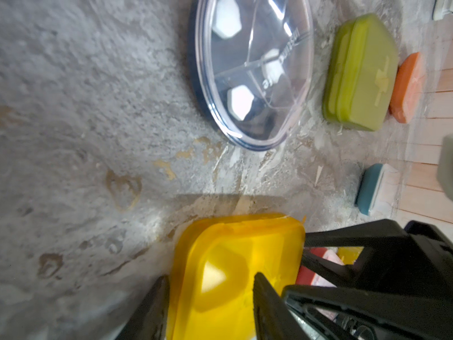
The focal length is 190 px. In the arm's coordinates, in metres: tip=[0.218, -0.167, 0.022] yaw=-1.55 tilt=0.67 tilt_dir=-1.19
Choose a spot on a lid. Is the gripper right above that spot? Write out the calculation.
Lid: at (252, 39)
Going straight down, the gripper lands at: (210, 281)
Offset right in the picture ≈ 0.024 m
Offset up in the picture ≈ 0.106 m
Picture right, in the arm's axes = (cos(yaw), sin(yaw)) = (cos(-1.55), sin(-1.55)) = (0.021, -1.000)
Picture up, in the arm's axes = (-sin(yaw), cos(yaw)) = (1.000, 0.021)
Move = offset right * picture right + offset up * picture up = 0.024 * (0.021, -1.000) + 0.106 * (1.000, 0.021) = (0.107, -0.022) m
Target = tip + move = (0.218, -0.167) + (0.107, -0.022) = (0.325, -0.189) m
Length of the move = sqrt(0.107^2 + (-0.022)^2) = 0.109 m
Lined up (within 0.02 m)? 0.109 >= 0.02, so no
